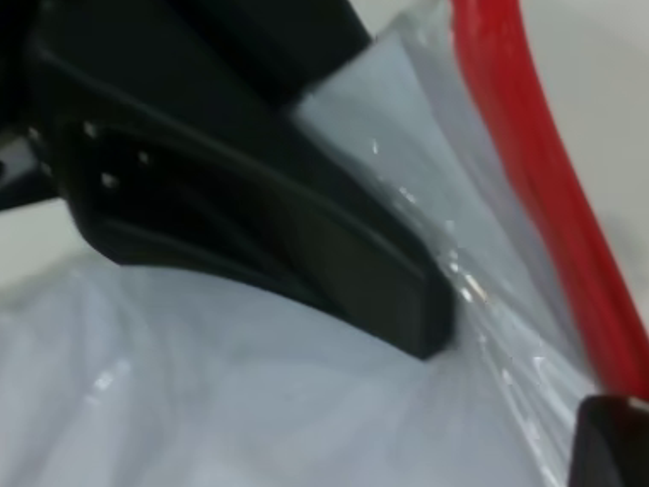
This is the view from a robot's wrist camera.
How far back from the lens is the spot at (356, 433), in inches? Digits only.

12.4

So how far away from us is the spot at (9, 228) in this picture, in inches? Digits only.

17.9

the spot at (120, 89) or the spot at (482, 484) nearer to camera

spot at (120, 89)

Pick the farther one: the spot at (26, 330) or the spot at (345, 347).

spot at (26, 330)

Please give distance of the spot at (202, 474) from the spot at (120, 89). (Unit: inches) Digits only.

8.0

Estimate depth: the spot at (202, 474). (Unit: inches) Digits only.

12.9

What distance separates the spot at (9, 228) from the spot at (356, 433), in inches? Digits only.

8.4

